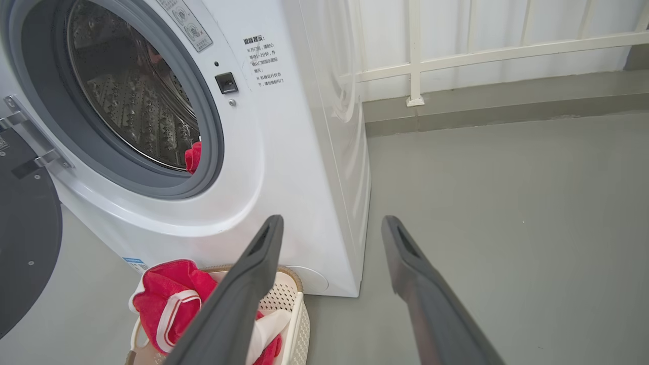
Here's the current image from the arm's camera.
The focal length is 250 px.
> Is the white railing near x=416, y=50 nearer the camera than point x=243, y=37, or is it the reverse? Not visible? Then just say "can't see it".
Point x=243, y=37
